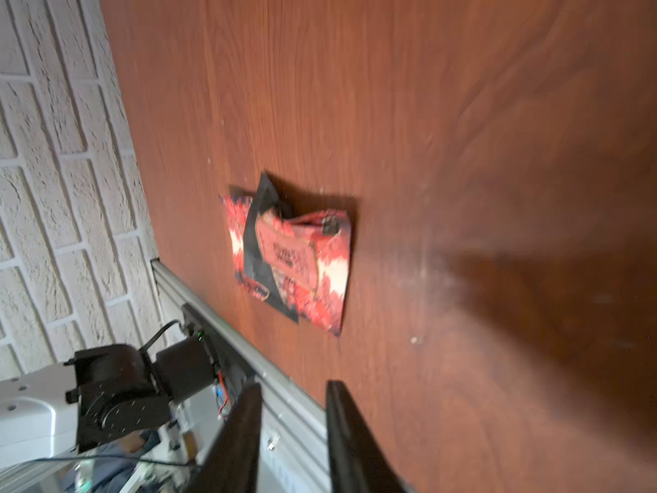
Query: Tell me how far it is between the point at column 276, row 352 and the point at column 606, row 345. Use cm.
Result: 19.7 centimeters
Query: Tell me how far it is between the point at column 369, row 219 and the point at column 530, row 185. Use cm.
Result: 5.8 centimeters
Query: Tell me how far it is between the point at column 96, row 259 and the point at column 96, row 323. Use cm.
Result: 12.8 centimeters
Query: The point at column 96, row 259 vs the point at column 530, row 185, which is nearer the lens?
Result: The point at column 530, row 185
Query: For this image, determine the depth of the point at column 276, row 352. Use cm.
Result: 23.0 centimeters
